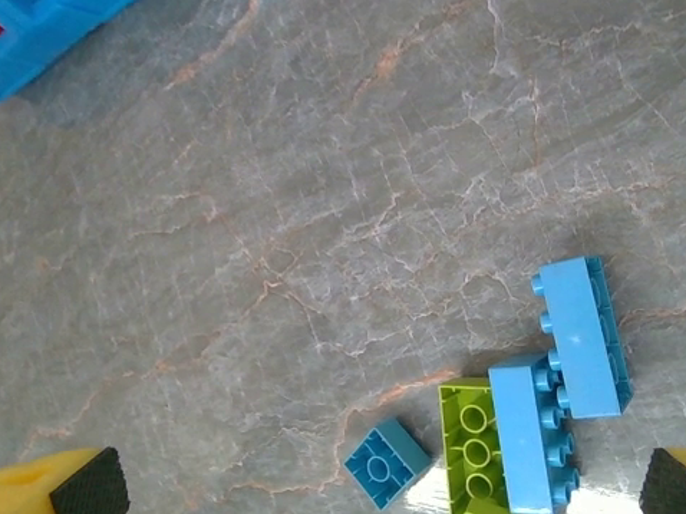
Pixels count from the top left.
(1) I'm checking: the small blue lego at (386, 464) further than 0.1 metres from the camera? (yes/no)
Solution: Yes
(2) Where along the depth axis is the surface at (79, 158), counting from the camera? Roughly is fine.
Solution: Approximately 48 centimetres
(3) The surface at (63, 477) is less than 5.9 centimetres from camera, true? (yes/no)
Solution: No
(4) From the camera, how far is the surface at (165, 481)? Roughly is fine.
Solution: Approximately 42 centimetres
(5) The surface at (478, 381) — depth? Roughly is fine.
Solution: Approximately 26 centimetres
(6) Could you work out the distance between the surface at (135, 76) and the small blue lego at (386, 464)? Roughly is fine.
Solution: Approximately 33 centimetres
